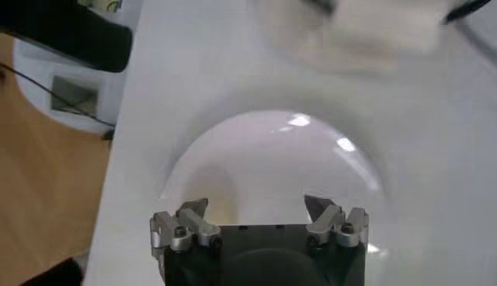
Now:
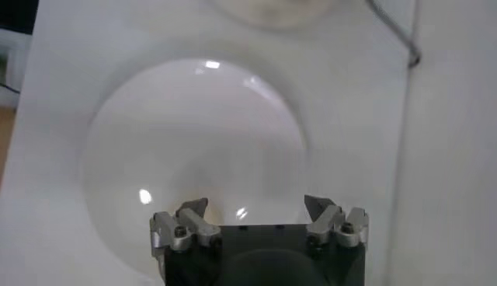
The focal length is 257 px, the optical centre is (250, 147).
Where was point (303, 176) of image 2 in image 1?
[385, 237]
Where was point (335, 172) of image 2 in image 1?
[424, 231]
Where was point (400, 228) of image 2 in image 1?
out of view
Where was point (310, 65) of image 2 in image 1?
[393, 110]
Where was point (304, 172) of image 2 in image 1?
[386, 232]
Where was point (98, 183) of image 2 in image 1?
hidden
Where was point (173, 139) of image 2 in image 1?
[245, 191]
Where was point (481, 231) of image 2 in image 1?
out of view
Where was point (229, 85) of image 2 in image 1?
[304, 136]
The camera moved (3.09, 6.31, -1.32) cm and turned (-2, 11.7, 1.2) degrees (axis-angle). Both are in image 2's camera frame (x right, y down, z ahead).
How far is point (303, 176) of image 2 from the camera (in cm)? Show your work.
In image 1: (385, 237)
Lens distortion: small
Without the rotation = (385, 237) rotated by (2, -11.7, -1.2) degrees = (324, 218)
Shift in y = 218 − 176 = 42 px
Pixels from centre = 218 − 147 = 71 px
Depth = (focal length × move down − pixels from centre × move ahead) / shift = (257 × 6.31 − 71 × (-1.32)) / 42 = (1621.67 − (-93.72)) / 42 = 1715.39 / 42 = 40.8 cm
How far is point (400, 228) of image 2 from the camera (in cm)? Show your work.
In image 1: out of view, so can't triangulate
Depth by eye ≈ 44.0 cm
